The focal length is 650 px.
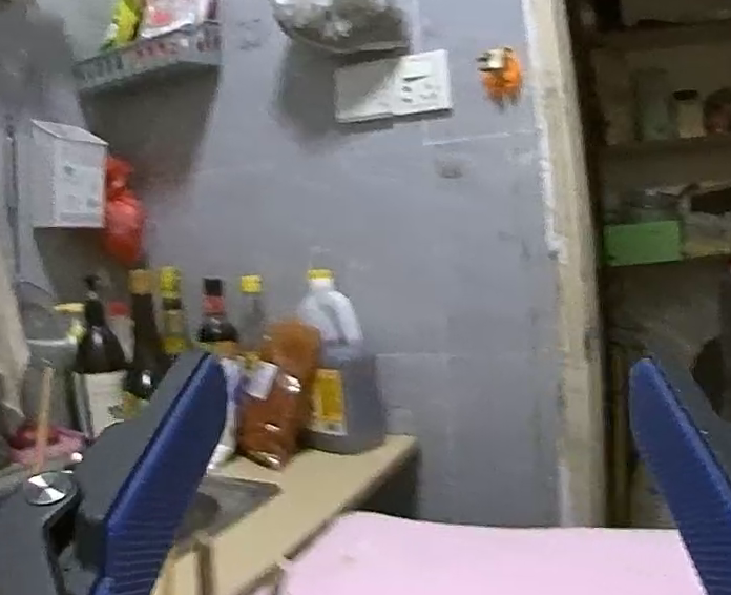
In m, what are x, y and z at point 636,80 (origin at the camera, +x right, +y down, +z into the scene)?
(0.895, -0.697, 1.909)

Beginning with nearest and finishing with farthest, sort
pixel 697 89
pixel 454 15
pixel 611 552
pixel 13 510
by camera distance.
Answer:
pixel 13 510, pixel 611 552, pixel 454 15, pixel 697 89

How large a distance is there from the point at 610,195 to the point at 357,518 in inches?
64.99

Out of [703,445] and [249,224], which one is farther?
[249,224]

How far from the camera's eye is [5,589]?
0.068 m

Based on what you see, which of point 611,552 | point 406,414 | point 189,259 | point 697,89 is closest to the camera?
point 611,552

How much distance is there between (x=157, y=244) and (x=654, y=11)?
1.772 metres

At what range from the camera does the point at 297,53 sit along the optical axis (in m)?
0.945

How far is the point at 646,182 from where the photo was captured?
6.334ft

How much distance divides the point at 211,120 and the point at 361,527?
69.7 centimetres

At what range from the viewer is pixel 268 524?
65.2 centimetres

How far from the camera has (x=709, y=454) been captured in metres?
0.089

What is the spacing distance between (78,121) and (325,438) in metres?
0.669

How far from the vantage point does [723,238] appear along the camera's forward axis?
5.838 ft

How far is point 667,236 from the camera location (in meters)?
1.797

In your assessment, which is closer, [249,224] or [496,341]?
[496,341]

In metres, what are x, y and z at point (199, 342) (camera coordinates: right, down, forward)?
(-0.259, 0.074, 0.989)

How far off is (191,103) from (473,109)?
0.485m

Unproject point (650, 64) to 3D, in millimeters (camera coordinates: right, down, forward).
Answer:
(949, -753, 1897)

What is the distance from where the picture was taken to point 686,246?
181.7 centimetres

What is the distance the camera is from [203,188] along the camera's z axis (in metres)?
1.036

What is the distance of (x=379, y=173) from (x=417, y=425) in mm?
368
